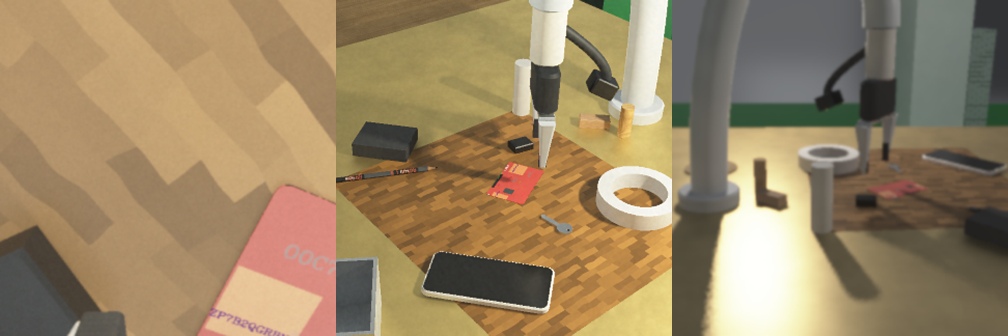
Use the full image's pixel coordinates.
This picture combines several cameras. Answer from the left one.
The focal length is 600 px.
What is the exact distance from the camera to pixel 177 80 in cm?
12.9

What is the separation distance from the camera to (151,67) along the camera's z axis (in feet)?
0.422

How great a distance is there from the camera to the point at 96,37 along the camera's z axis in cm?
12.7

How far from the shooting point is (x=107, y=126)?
0.136 metres
